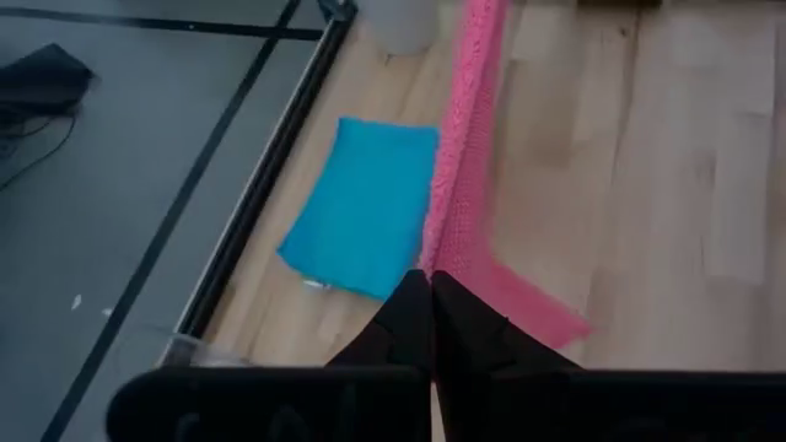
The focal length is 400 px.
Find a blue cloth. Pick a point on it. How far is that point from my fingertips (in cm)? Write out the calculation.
Where the fingertips would meet: pixel (433, 294), depth: about 11.0 cm
Blue cloth: pixel (350, 246), depth: about 41.1 cm
Ahead = object depth - fingertip depth = 41.1 - 11.0 = 30.1 cm
Right of the fingertips: about -5.7 cm
Down from the fingertips: about 0.2 cm
Total distance = sqrt(ahead^2 + right^2 + down^2) = sqrt(30.1^2 + (-5.7)^2 + 0.2^2) = 30.6 cm
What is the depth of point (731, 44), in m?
0.41
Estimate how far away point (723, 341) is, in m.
0.32
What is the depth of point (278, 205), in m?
0.46
